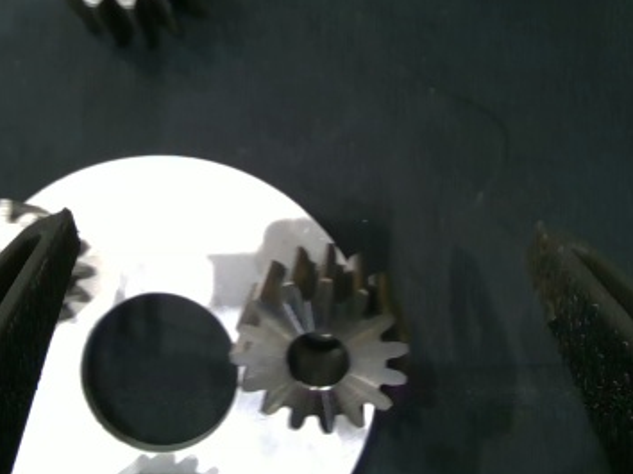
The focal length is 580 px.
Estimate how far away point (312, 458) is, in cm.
18.4
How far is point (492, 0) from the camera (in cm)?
19.1
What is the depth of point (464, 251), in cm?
19.1
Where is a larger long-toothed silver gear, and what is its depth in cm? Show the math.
Position in the image: (312, 353)
Edge pixels: (268, 270), (361, 425)
Apparent size = √((361 − 268)² + (425 − 270)²) = 181 px
True size ≈ 4.5 cm
Depth = focal length × true size ÷ apparent size = 580 × 4.5 ÷ 181 = 14.4 cm
